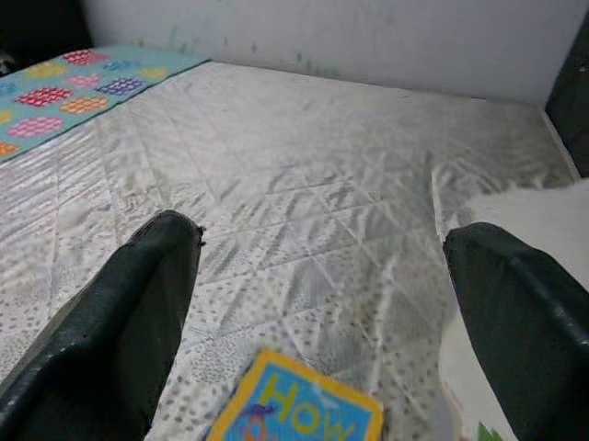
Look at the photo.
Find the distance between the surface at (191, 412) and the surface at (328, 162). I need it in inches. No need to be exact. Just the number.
24
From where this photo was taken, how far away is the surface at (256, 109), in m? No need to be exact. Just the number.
1.13
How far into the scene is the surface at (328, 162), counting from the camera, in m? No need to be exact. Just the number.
0.88
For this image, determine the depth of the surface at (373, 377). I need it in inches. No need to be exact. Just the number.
18
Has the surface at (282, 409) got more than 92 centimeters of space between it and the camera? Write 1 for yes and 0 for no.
0
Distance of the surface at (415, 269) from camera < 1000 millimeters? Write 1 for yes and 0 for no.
1
